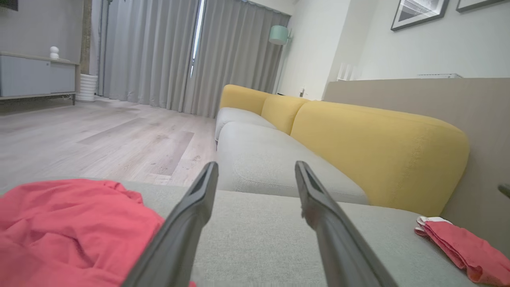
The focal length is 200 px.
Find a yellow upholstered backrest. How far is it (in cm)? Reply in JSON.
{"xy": [399, 150], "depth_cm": 72.8}
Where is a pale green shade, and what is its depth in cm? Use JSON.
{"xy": [279, 35], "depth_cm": 291.7}
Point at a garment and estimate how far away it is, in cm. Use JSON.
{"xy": [80, 226], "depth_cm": 20.2}
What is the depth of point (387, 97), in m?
1.193
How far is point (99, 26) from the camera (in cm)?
286.3
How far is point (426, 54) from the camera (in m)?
1.248
